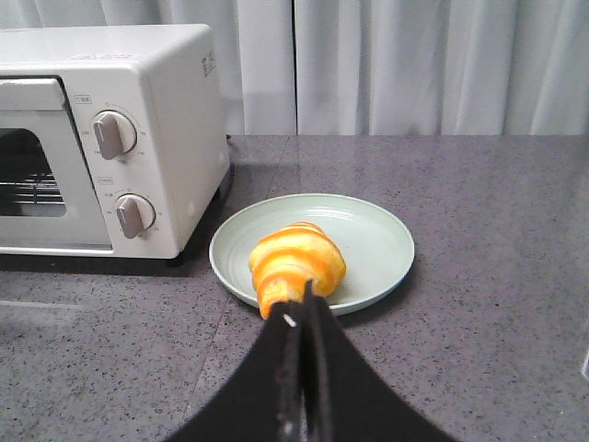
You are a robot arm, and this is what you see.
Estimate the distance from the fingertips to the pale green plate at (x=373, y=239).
36.2 cm
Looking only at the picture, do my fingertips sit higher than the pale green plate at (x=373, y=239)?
no
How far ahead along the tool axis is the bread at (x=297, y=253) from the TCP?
22.8 cm
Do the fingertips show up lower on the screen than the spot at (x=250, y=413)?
no
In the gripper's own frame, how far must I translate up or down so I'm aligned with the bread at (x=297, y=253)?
down by 8.8 cm
